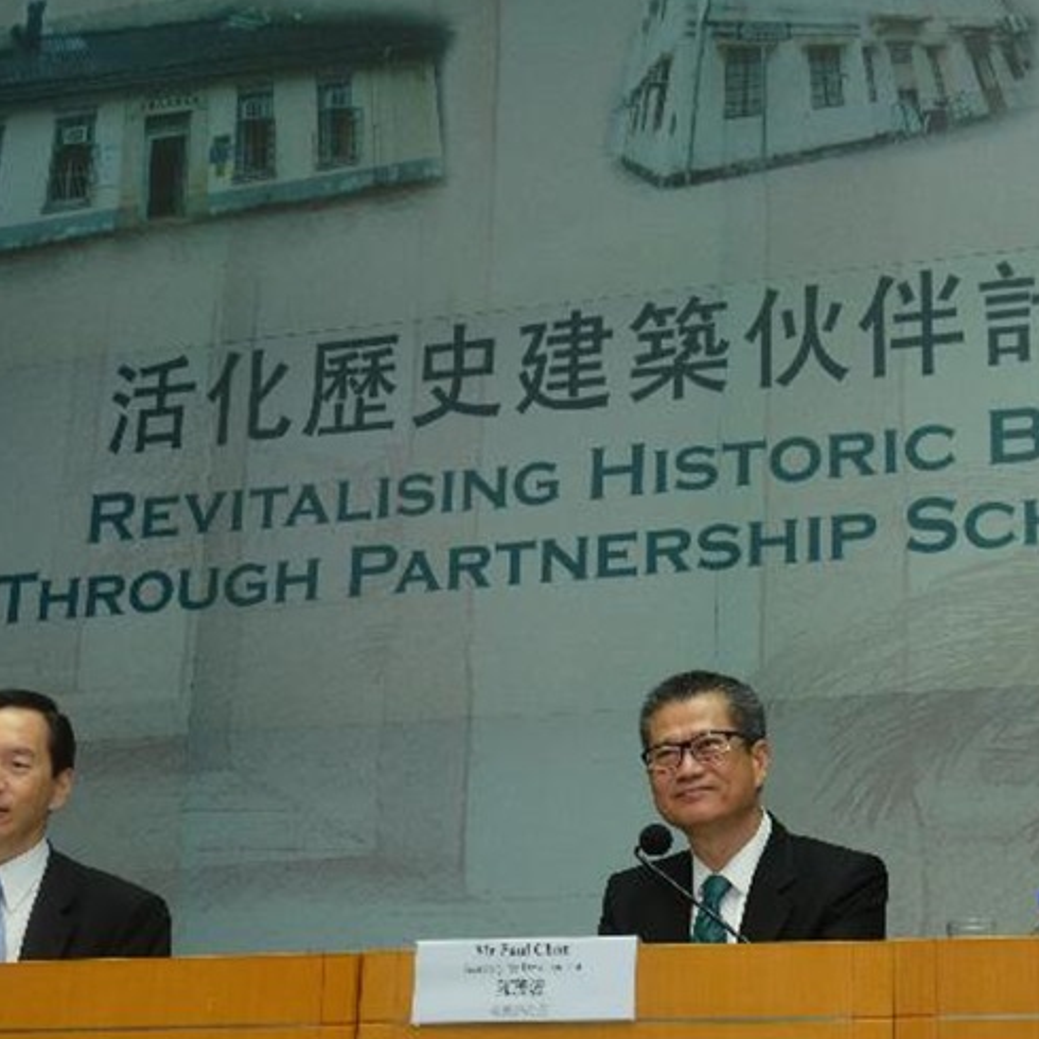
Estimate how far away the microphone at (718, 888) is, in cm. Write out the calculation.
Opposite edges: (650, 823), (735, 941)
Real span parallel to the image plane ≈ 16.7 cm
Span in the image = √((735 - 650)² + (941 - 823)²) = 145 px
Focal length ≈ 2550 px
Depth = focal length · real span / span in the image = 2550 · 16.7 / 145 = 293.7 cm
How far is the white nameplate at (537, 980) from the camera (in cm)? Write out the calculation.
Opposite edges: (411, 983), (636, 979)
Real span parallel to the image plane ≈ 23.1 cm
Span in the image = √((636 - 411)² + (983 - 979)²) = 225 px
Depth = focal length · real span / span in the image = 2550 · 23.1 / 225 = 261.8 cm
